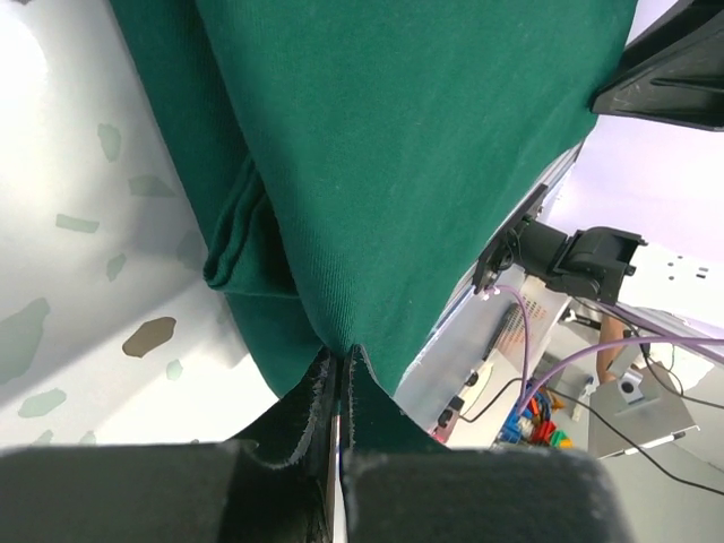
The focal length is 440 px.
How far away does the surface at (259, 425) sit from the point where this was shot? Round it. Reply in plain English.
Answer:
The distance from the camera to the surface at (259, 425) is 0.08 metres.
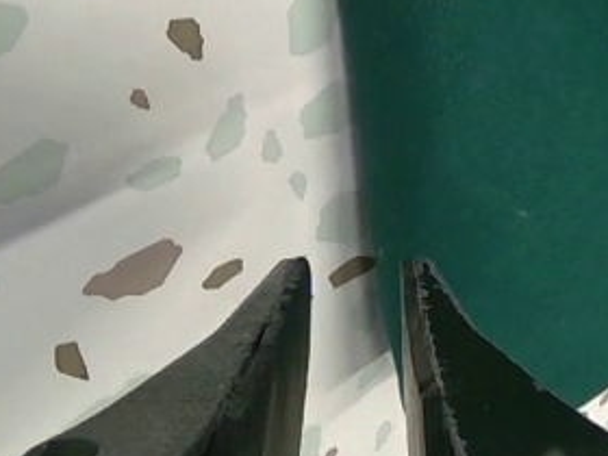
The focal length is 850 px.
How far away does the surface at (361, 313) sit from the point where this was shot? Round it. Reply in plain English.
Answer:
The distance from the camera to the surface at (361, 313) is 0.24 metres.
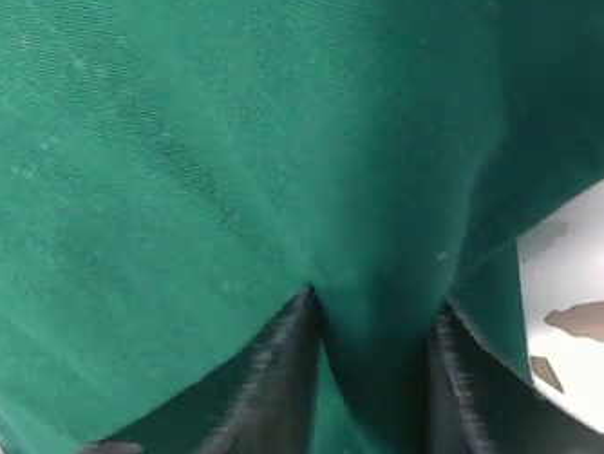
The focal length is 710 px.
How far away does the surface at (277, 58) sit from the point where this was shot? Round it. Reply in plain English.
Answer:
The distance from the camera to the surface at (277, 58) is 0.10 metres.
